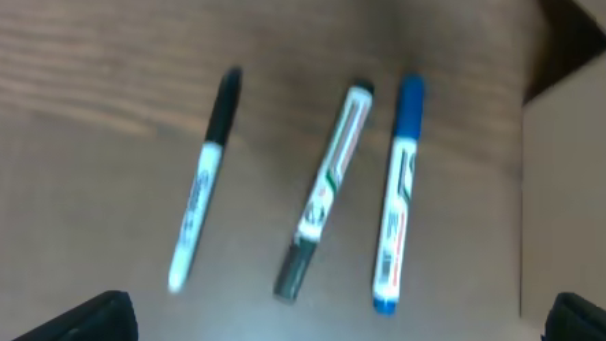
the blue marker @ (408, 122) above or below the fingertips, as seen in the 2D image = above
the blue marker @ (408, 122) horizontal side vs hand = right
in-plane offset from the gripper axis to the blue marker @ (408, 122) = 4.4 centimetres right and 2.7 centimetres down
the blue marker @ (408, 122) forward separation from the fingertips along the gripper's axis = 18.3 centimetres
